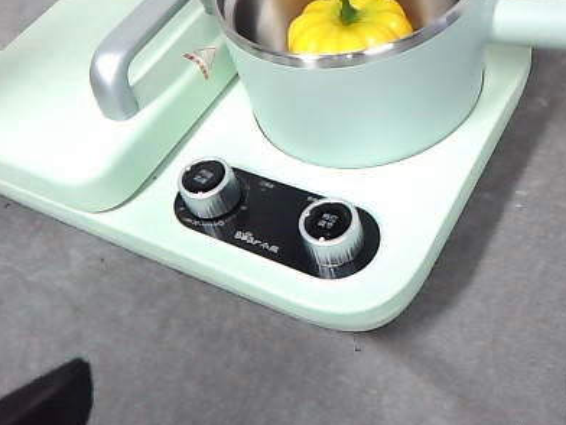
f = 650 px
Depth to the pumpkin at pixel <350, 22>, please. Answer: 15.4 in
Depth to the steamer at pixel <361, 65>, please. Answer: 13.1 in
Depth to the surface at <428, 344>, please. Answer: 14.5 in
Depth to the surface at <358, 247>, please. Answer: 13.8 in
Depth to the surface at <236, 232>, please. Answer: 15.0 in
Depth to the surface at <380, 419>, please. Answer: 13.7 in
